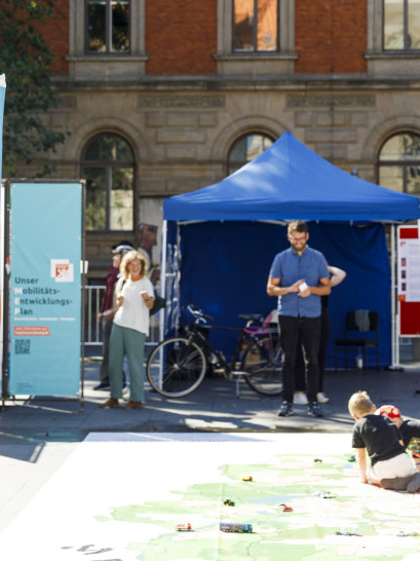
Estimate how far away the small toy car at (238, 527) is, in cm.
625.0
